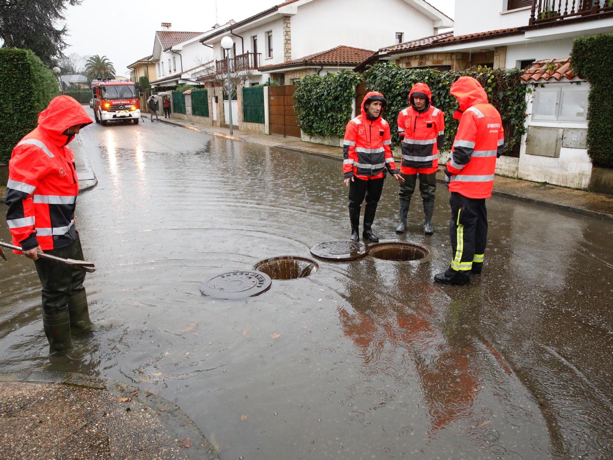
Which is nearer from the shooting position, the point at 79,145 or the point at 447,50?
the point at 447,50

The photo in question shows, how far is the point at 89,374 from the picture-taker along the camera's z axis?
3.45m

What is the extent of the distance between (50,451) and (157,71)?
212 feet

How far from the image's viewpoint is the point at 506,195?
917cm

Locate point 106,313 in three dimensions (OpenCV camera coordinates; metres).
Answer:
(-1.82, 0.76, 4.42)

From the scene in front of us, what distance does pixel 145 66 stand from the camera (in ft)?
212

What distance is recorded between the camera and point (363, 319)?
424cm

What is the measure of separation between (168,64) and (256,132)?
120 feet

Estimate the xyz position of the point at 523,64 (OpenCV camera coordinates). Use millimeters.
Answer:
(6875, -5250, 15232)

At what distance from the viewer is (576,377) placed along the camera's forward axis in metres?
3.29

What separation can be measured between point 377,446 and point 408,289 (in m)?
2.38

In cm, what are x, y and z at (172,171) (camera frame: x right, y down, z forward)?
(-349, -152, 1262)

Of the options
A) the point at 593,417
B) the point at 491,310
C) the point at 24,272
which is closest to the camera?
the point at 593,417

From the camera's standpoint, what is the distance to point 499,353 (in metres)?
3.61

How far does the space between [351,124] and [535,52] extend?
11.0 m

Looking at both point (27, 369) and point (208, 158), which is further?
point (208, 158)

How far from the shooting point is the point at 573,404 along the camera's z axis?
299 centimetres

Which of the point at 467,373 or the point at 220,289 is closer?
the point at 467,373

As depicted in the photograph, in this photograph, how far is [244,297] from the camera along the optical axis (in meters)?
4.68

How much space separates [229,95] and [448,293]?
20.2 m

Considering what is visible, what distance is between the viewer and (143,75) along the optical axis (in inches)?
2579

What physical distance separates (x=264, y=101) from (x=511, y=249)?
18.7 m

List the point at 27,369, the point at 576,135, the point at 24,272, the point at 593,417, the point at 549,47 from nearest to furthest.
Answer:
the point at 593,417, the point at 27,369, the point at 24,272, the point at 576,135, the point at 549,47
